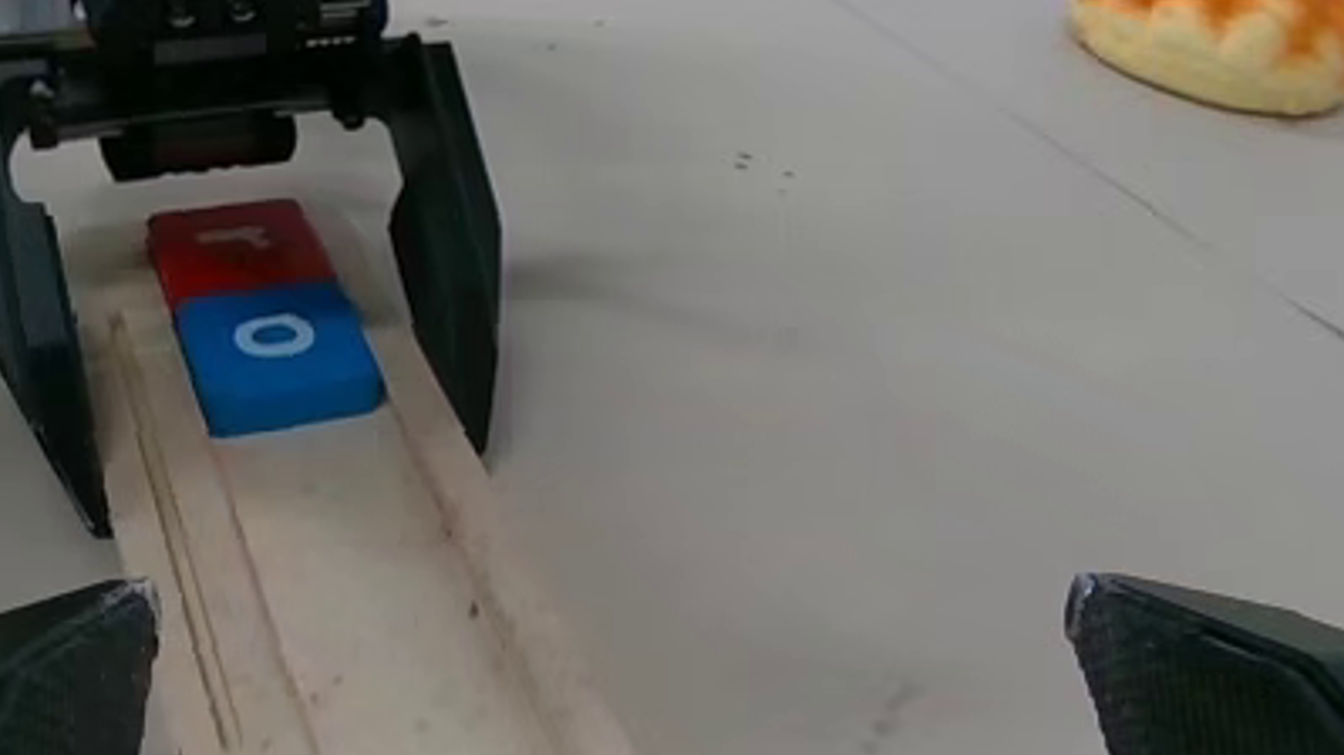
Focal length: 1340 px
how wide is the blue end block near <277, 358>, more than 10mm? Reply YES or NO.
YES
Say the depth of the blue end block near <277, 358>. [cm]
22.9cm
